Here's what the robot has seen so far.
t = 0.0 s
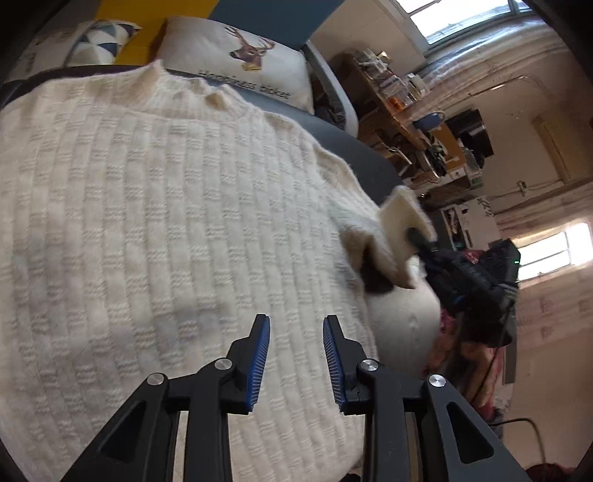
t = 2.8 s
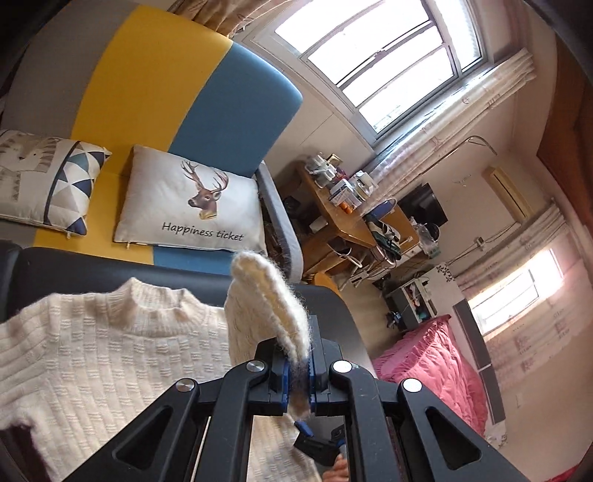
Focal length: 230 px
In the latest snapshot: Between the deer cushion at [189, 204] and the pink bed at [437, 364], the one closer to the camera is the deer cushion.
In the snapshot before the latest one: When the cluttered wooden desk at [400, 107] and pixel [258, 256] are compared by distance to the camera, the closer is pixel [258, 256].
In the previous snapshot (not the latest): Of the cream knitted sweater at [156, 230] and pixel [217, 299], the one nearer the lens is the cream knitted sweater at [156, 230].
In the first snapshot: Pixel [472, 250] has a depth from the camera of 1917 millimeters.
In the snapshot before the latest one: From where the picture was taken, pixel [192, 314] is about 148 millimeters away.
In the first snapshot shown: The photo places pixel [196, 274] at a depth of 158 millimeters.
